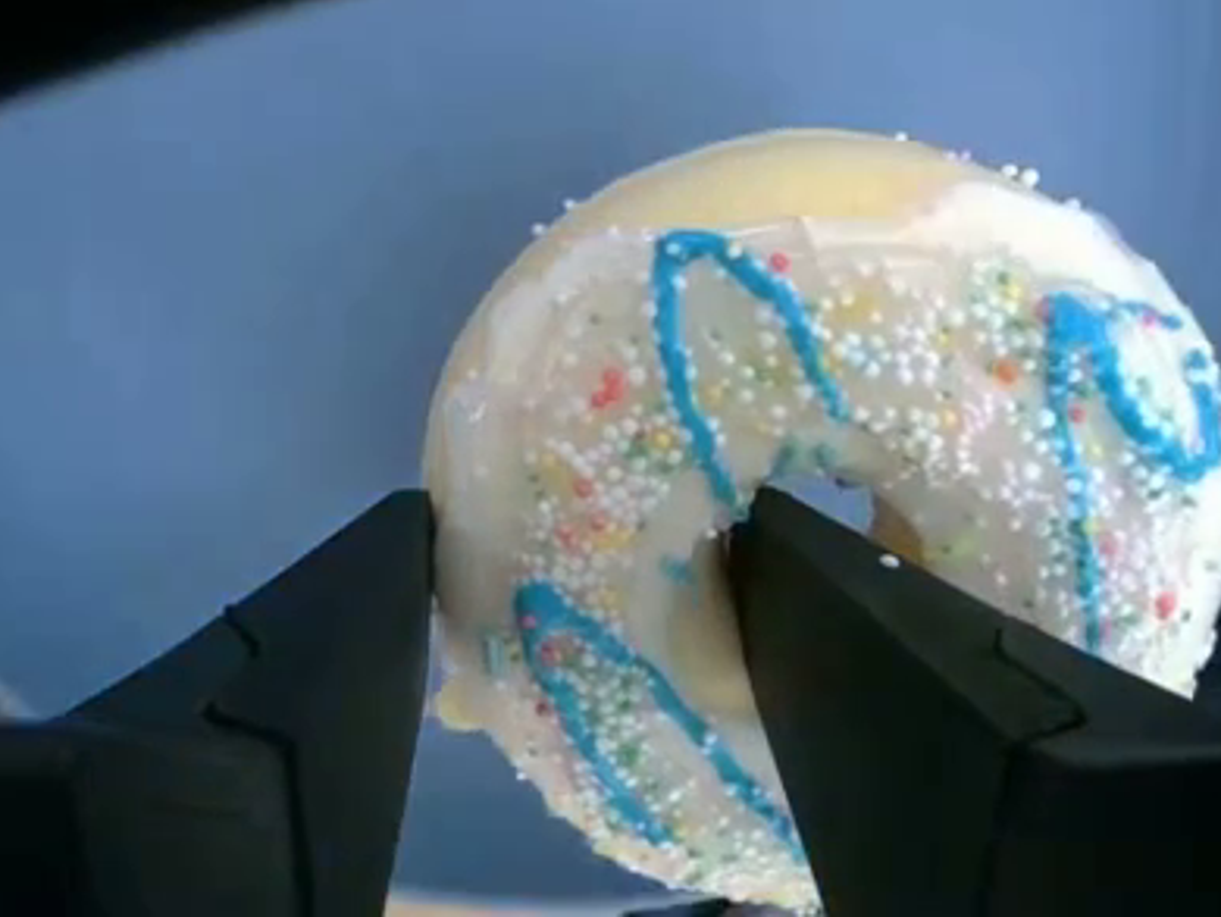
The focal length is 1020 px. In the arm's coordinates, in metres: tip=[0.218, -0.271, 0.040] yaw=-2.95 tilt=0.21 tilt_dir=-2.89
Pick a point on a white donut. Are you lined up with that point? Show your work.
White donut: at (815, 305)
Going straight down, the gripper lands at: (592, 542)
Offset right in the image: about 0.014 m
Offset up in the image: about 0.031 m
Image right, in the arm's axes = (cos(yaw), sin(yaw)) = (cos(-2.95), sin(-2.95)) = (-0.982, -0.190)
Image up, in the arm's axes = (-sin(yaw), cos(yaw)) = (0.190, -0.982)
Move = offset right * image right + offset up * image up = 0.014 * (-0.982, -0.190) + 0.031 * (0.190, -0.982) = (-0.008, -0.033) m
New position = tip + move = (0.218, -0.271) + (-0.008, -0.033) = (0.210, -0.304) m
Length of the move = sqrt((-0.008)^2 + (-0.033)^2) = 0.034 m
Lined up (within 0.02 m)? 0.034 >= 0.02, so no
